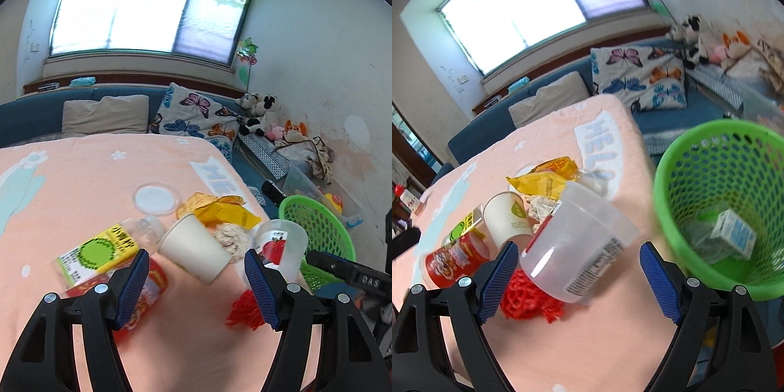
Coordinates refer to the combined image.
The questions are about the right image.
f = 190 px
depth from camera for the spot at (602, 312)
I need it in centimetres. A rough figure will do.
16 centimetres
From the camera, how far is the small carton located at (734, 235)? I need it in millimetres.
280 millimetres
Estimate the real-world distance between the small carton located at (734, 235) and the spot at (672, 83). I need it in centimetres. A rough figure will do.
96 centimetres
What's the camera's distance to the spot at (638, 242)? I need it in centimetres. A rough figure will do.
20 centimetres
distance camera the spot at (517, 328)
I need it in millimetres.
176 millimetres
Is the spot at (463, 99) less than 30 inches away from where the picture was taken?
No
